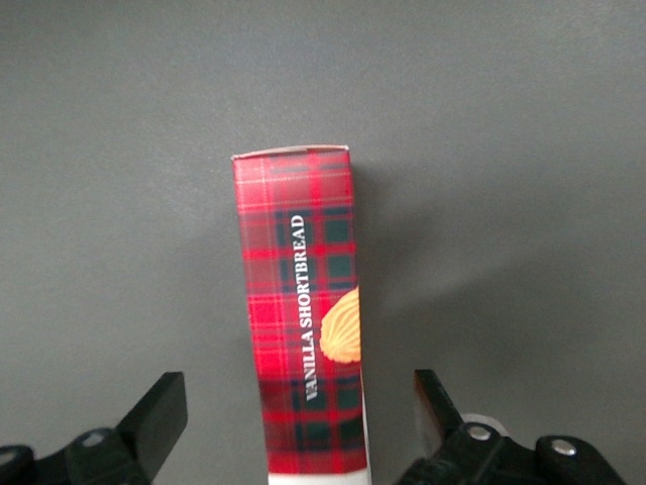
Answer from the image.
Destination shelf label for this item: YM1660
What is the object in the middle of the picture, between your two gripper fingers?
It is a red tartan package of vanilla shortbread.
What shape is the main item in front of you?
It is a long, narrow rectangular box.
Depth of the surface at (163, 455) from the viewer (centimeters)? Roughly is fine. Format: JSON
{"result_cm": 13}
What's the camera's distance to the red cookie box at (302, 312) (centimeters)? Roughly is fine. Format: JSON
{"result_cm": 14}
Estimate the camera's range to the surface at (206, 396). (in centimeters) Roughly is fine. Format: JSON
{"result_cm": 25}
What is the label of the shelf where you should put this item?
The shelf label is YM1660.
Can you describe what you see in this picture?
I see a red tartan box labelled "VANILLA SHORTBREAD" with a biscuit pictured on it, against a plain grey surface, with my black gripper fingers at the lower left and right.
How far off is the surface at (349, 300) from the surface at (275, 441) (centimeters)? Roughly is fine. Format: JSON
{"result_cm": 6}
